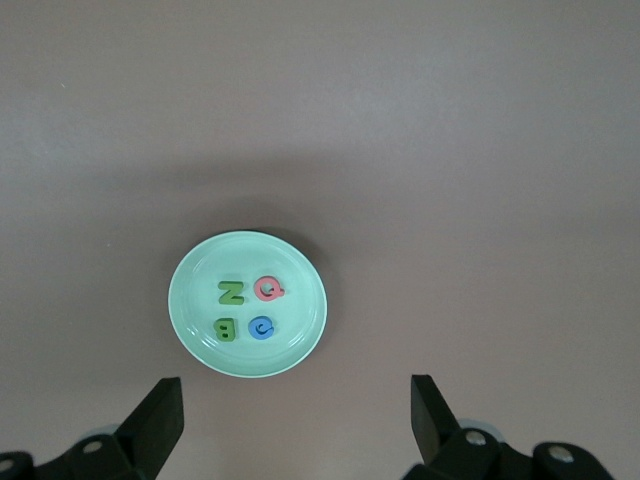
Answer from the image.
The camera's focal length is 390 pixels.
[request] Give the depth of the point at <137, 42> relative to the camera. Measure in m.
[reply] 0.430 m
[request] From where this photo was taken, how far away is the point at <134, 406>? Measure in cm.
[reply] 54.8 cm
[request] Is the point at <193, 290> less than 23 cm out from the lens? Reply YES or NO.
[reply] NO
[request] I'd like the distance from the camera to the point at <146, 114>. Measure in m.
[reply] 0.449 m
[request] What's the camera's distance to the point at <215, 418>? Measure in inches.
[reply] 21.8 in
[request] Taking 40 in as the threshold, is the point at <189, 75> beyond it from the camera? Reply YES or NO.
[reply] NO
